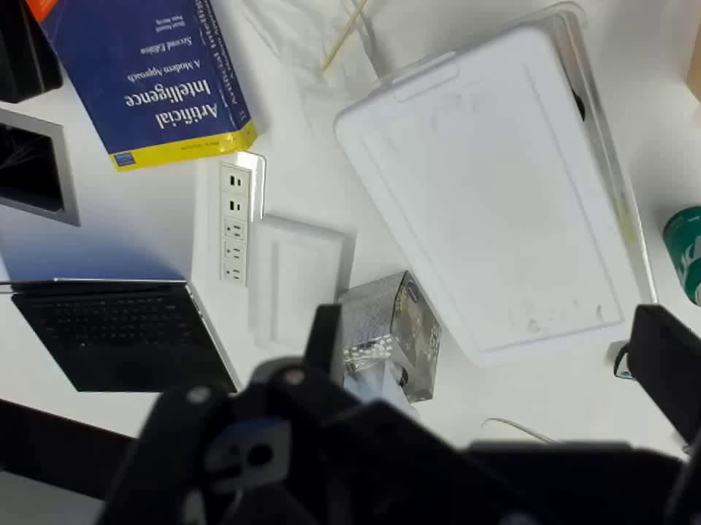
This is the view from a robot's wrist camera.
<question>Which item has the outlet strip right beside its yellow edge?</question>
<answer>the Artificial Intelligence textbook</answer>
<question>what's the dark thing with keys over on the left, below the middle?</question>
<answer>an open laptop</answer>
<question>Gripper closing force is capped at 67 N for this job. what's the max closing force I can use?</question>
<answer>67 N</answer>
<question>Now determine: the tissue box at 391,332 or pixel 475,237, which is farther from the camera?</question>
<answer>tissue box at 391,332</answer>
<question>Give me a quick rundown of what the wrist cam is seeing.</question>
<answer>It's a view down onto a white work surface with a blue and yellow textbook, an open laptop, a power strip, a tissue box and a big bin with a white lid. A green can is partly visible at the right edge. Black gripper parts block much of the bottom of the frame.</answer>
